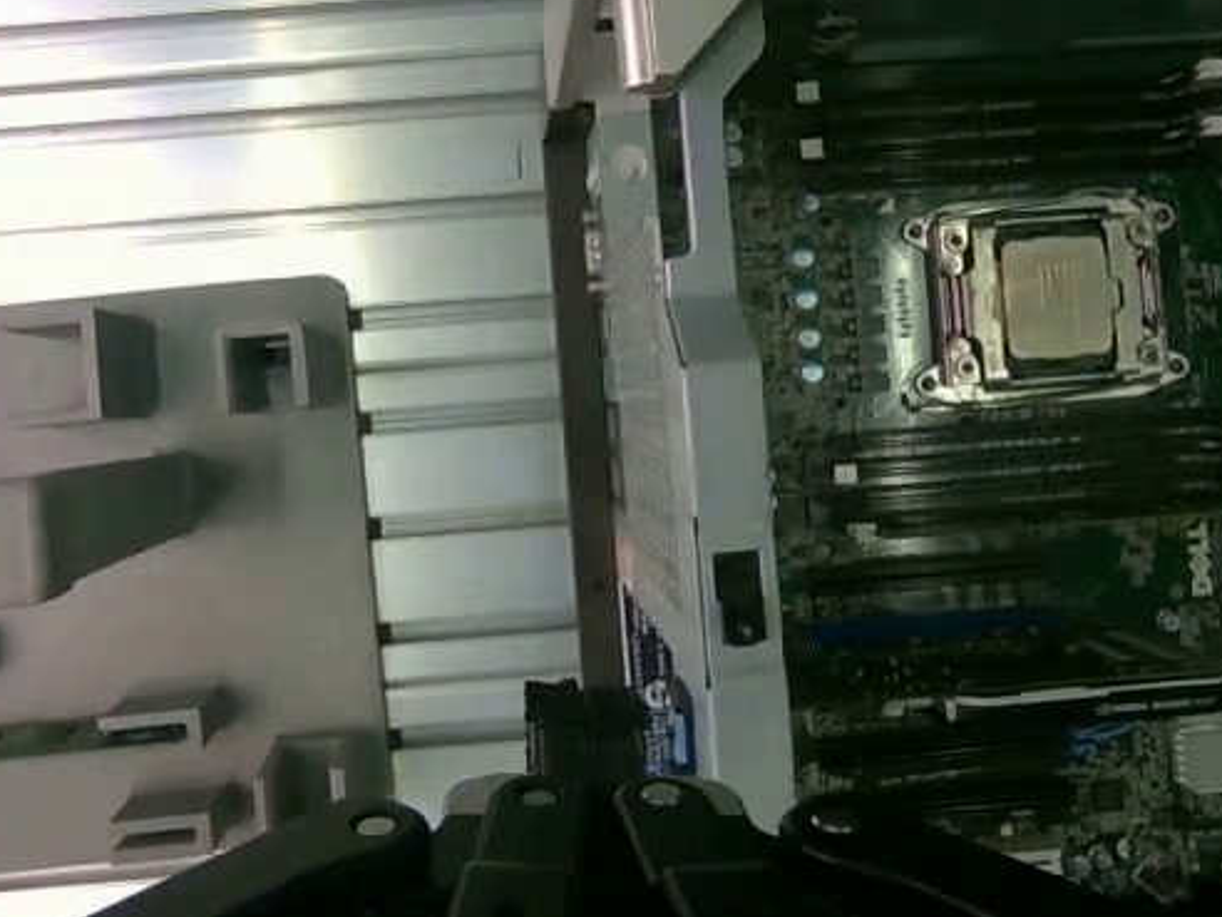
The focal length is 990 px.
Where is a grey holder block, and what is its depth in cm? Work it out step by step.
Position in the image: (13, 542)
Opposite edges: (55, 473), (73, 586)
Apparent size = sqrt((73 - 55)^2 + (586 - 473)^2) = 114 px
Real size ≈ 2.8 cm
Depth = focal length * real size / apparent size = 990 * 2.8 / 114 = 24.3 cm
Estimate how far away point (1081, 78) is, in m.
0.362
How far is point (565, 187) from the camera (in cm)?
35.8
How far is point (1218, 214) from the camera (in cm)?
36.3
